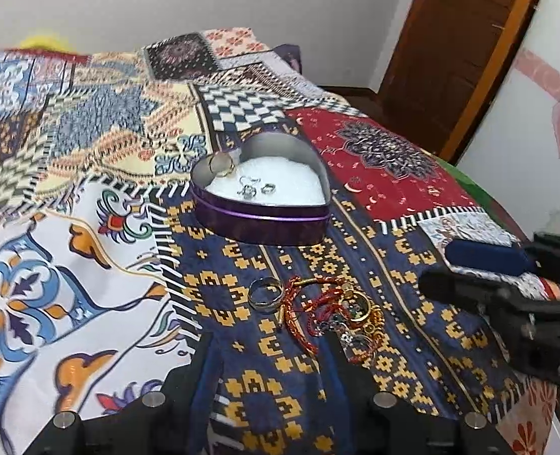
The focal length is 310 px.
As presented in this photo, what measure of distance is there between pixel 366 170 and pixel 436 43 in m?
1.790

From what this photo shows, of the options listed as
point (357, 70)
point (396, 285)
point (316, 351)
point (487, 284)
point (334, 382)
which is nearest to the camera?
point (334, 382)

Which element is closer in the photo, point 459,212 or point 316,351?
point 316,351

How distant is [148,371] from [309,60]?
6.242 ft

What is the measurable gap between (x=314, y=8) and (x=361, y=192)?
5.381 ft

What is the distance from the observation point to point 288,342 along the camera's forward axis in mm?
161

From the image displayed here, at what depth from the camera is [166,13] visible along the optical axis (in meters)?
1.049

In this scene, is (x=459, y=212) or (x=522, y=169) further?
(x=522, y=169)

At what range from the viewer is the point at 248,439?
10.2 cm

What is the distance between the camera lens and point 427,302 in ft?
0.617

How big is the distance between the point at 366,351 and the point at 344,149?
0.677 feet

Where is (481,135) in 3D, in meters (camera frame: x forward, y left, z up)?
(0.991, -0.785, 0.382)

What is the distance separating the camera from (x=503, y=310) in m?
0.102

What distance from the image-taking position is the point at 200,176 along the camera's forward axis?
21.2 cm

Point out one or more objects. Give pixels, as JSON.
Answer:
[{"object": "silver ring", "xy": [265, 293]}, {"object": "purple heart-shaped tin", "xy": [261, 201]}, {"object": "gold ring", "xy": [222, 167]}]

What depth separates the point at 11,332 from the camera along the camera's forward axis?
99 millimetres

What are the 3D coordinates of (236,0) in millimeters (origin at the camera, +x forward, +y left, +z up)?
(1165, 191, 1081)

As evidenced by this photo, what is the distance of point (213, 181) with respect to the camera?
21.7 cm
